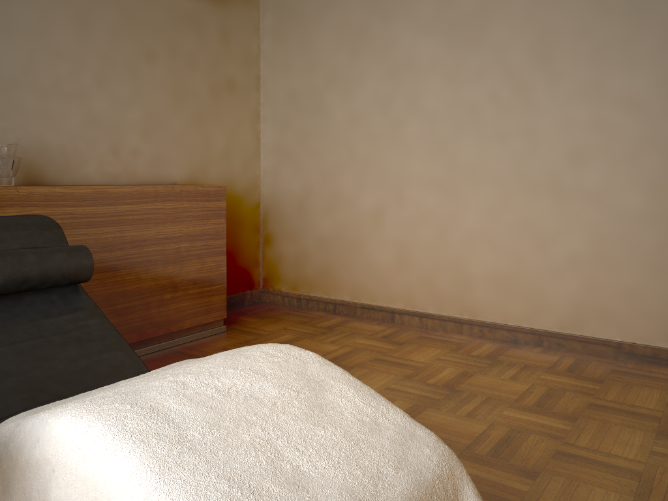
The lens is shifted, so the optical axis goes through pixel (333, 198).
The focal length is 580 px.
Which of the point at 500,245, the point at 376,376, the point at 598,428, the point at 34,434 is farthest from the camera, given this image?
the point at 500,245

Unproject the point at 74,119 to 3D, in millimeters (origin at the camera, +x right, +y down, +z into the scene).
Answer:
(-1423, -433, 3162)

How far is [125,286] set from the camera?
9.63 feet

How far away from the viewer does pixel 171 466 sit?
3.03ft

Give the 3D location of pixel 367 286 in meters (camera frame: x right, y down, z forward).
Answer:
(0.23, 0.59, 3.86)

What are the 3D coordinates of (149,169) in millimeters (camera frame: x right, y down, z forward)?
(-1144, -178, 3563)

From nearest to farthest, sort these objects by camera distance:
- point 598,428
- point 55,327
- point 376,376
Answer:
point 55,327 → point 598,428 → point 376,376

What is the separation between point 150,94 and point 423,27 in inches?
68.4

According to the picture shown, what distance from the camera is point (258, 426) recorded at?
3.51ft

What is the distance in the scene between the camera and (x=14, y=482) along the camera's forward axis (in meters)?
1.09

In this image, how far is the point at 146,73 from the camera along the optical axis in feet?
11.6

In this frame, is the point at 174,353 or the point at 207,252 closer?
the point at 174,353

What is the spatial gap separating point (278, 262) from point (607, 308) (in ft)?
7.40

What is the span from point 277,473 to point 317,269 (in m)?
3.13

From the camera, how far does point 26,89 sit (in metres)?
2.95

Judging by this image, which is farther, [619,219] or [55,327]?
[619,219]

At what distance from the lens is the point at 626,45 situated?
9.61 ft

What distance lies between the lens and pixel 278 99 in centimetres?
427

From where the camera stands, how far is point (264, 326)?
3649 mm

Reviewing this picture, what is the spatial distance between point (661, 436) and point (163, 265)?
2.40 m

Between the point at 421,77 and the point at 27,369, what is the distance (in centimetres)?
273

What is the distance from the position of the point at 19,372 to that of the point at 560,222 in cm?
263

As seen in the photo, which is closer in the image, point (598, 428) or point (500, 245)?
point (598, 428)
